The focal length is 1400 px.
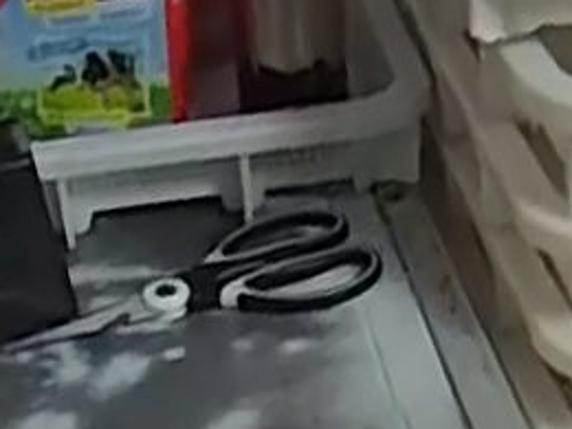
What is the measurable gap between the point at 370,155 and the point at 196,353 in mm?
164

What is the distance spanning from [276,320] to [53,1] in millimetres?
206

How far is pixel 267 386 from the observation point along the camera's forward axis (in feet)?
2.232

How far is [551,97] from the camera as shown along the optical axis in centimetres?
59.9

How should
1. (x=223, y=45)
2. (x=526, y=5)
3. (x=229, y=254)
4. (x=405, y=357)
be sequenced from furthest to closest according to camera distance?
(x=223, y=45), (x=229, y=254), (x=405, y=357), (x=526, y=5)

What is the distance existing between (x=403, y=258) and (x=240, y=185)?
0.104 metres

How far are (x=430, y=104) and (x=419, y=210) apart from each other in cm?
6.1

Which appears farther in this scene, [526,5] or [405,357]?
[405,357]

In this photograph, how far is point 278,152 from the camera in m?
0.780

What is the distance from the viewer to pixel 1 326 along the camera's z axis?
2.328 ft

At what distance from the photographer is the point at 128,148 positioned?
2.487ft

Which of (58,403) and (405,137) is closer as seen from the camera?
(58,403)

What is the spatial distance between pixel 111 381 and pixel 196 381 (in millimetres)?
43

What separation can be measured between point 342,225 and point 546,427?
0.159 m

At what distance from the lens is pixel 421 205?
80.6 cm

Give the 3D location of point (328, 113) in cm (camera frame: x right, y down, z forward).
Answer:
(2.4, -5.6, 77.8)

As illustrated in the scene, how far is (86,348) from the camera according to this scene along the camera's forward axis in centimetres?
71.1

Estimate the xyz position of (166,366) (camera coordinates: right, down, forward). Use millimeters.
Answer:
(-60, 76, 702)

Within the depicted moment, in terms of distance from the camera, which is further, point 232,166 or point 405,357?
point 232,166

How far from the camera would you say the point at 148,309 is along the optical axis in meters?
0.732

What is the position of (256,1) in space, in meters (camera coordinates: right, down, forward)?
(-0.016, -0.116, 0.757)

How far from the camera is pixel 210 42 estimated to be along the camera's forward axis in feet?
2.769

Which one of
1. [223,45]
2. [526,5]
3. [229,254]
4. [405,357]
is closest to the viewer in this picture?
[526,5]
